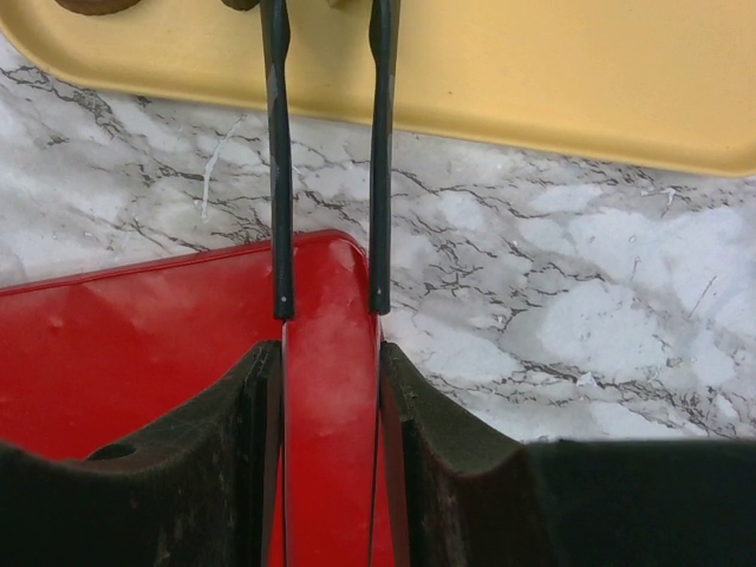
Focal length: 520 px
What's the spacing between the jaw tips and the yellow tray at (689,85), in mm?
Roughly 175 millimeters.
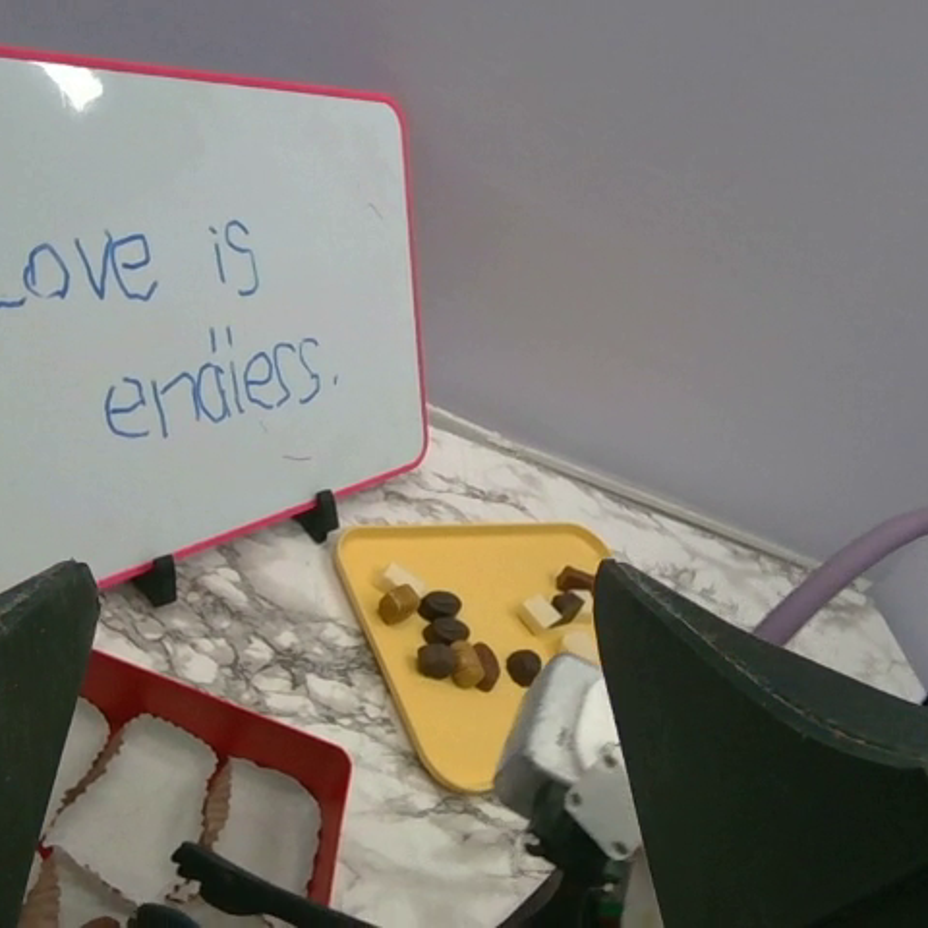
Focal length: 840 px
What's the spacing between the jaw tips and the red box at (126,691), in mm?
Roughly 338 millimeters.
